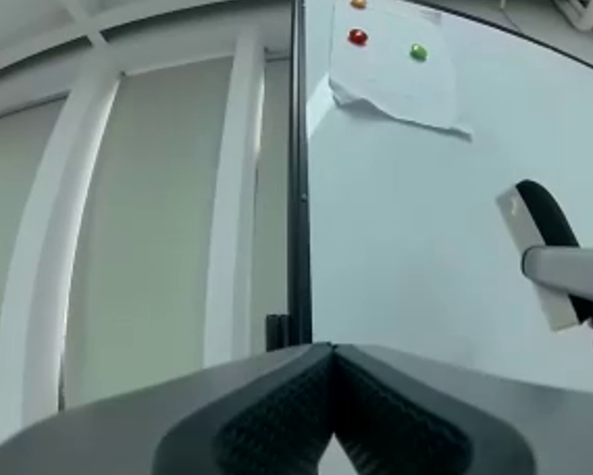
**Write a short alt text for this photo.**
Gripper view of a whiteboard with an eraser and a pinned sheet of paper.

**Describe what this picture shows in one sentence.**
A gripper's camera looks up at a whiteboard with a black-and-white eraser and a sheet of paper held up by magnets, next to tall windows with blinds.

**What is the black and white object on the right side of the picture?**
A whiteboard eraser

**how far away is the spot at (184, 198) from the spot at (467, 248)
Measure in centimeters. No need to be exact. Answer in a sentence.**
Measured point to point, the spot at (467, 248) and the spot at (184, 198) are 129 cm apart.

**Let me know the depth of the eraser at (548, 221). Measure in centimeters. No need to be exact. Answer in a sentence.**
The eraser at (548, 221) sits 19 cm from the camera.

**What's the 3D distance the spot at (504, 236) to the spot at (38, 194) (centimeters)? No need to be exact. Answer in a sentence.**
In the real scene, the spot at (504, 236) and the spot at (38, 194) are separated by 177 cm, point to point.

**How long would a straight line from the eraser at (548, 221) to the spot at (454, 348) be (centimeters)? No need to be exact. Answer in a sentence.**
Going straight from the eraser at (548, 221) to the spot at (454, 348) covers 16 cm.

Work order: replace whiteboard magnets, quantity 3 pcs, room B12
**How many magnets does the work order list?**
The work order lists 3 pcs.

